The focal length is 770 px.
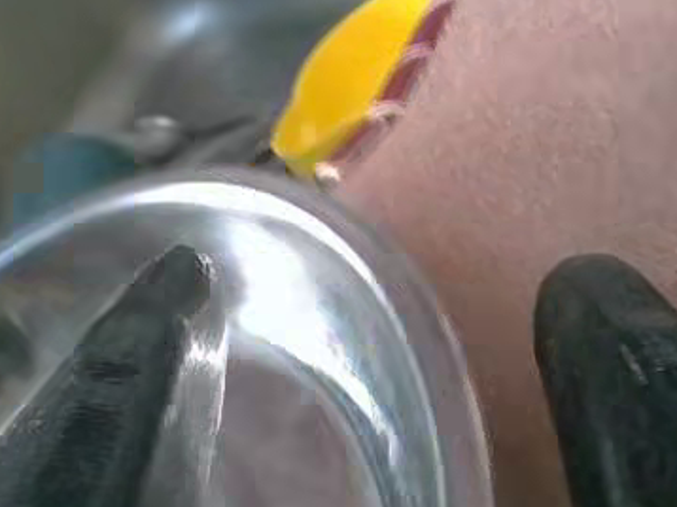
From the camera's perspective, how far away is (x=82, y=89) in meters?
0.55

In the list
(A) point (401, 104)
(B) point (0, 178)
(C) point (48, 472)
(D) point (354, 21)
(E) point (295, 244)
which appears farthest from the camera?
(B) point (0, 178)

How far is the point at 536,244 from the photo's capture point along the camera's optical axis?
13.6 cm

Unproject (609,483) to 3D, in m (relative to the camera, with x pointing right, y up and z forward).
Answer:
(0.027, -0.023, 0.076)

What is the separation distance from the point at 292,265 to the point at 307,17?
1.368ft

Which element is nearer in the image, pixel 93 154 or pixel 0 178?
pixel 93 154

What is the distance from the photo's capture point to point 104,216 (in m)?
0.15

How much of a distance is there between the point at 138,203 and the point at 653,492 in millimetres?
107

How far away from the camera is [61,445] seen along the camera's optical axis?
0.06 meters

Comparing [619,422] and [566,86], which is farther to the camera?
[566,86]

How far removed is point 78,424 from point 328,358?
0.07 metres

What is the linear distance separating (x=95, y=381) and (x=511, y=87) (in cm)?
11.8

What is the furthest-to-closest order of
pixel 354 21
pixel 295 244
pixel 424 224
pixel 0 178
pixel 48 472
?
pixel 0 178 → pixel 354 21 → pixel 424 224 → pixel 295 244 → pixel 48 472

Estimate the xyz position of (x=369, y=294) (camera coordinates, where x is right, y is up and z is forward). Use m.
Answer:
(0.004, -0.006, 0.111)

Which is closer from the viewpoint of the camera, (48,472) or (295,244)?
(48,472)

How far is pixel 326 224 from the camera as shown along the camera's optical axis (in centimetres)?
12.4

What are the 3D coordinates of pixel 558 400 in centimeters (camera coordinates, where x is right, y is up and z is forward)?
(2.7, -1.8, 9.5)

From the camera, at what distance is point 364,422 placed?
0.12 metres

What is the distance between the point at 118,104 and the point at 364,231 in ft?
1.57

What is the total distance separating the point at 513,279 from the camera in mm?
134

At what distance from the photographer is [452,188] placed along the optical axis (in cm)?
15.3

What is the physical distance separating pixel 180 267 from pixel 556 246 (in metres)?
0.07

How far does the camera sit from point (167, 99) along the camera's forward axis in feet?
1.83
